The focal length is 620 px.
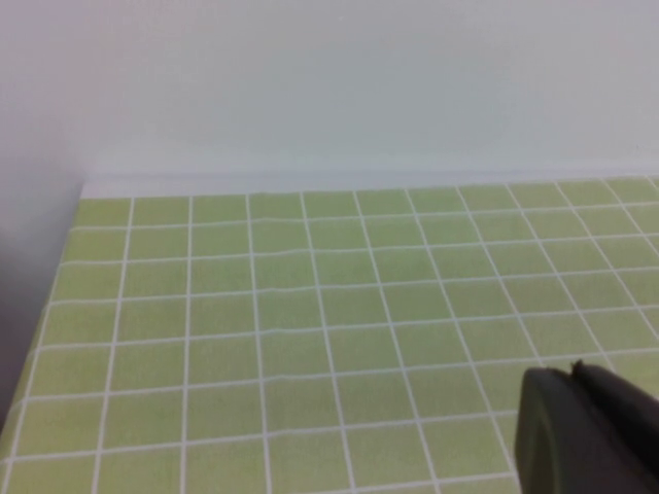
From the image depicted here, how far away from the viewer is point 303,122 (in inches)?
25.64

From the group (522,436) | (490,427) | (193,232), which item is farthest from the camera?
(193,232)

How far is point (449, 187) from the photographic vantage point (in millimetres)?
709

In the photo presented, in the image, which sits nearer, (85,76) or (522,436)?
(522,436)

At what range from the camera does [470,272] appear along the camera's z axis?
597 mm

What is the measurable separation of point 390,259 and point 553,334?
161mm

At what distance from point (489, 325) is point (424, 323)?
57mm

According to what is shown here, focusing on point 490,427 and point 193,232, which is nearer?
point 490,427

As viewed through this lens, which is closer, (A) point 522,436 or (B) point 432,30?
(A) point 522,436

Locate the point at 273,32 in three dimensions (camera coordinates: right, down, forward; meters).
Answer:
(-0.049, -0.209, 0.584)

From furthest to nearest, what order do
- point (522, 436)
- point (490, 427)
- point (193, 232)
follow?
1. point (193, 232)
2. point (490, 427)
3. point (522, 436)

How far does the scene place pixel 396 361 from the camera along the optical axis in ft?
1.655

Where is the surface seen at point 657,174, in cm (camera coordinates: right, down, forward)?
(40.0, -9.8, 75.8)

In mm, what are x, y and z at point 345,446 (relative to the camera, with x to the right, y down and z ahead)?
(14, 135, 441)

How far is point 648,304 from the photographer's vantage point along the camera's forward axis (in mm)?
578

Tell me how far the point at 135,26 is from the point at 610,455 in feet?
1.891

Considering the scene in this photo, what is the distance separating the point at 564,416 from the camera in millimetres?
91

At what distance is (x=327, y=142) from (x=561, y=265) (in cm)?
27.0

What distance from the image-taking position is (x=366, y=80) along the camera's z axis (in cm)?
62.8

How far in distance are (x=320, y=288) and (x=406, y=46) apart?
25.3cm

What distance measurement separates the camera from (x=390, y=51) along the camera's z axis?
612 millimetres

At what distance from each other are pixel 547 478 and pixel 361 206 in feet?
1.914

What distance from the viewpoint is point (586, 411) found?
0.302 feet
